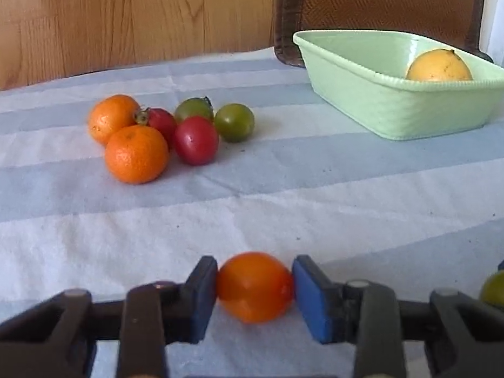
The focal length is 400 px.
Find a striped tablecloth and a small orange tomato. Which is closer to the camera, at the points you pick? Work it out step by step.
Striped tablecloth: pixel (35, 233), depth ≈ 19.2 cm
Small orange tomato: pixel (254, 287), depth ≈ 14.4 cm
Comparison: 14.4 < 19.2
Closer to the camera: small orange tomato
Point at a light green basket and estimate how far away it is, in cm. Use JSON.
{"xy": [424, 112], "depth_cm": 28.0}
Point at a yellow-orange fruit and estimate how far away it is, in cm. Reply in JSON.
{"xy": [438, 66], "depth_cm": 31.5}
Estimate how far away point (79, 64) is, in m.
0.445
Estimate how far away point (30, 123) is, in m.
0.310
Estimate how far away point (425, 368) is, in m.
0.135
